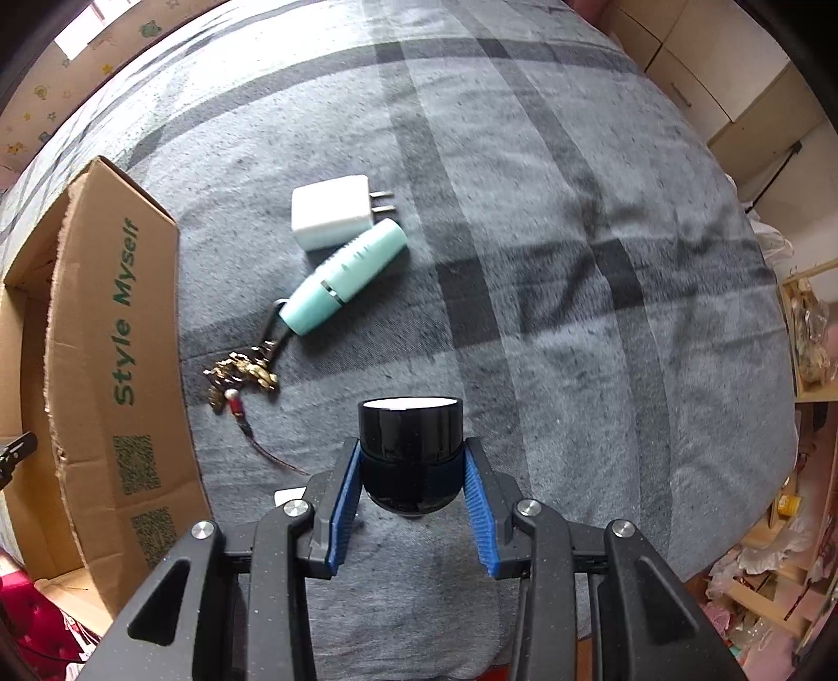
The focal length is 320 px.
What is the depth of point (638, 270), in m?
0.180
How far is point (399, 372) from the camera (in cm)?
18.3
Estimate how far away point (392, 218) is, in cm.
19.4
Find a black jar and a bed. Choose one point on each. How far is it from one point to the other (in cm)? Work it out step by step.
Black jar: pixel (409, 450), depth ≈ 9.8 cm
Bed: pixel (575, 261), depth ≈ 18.3 cm
Gap across the image ≈ 14.1 cm
Depth gap = 18.3 - 9.8 = 8.5 cm
Distance = sqrt(gap across the image^2 + depth gap^2) = sqrt(14.1^2 + 8.5^2) = 16.5 cm
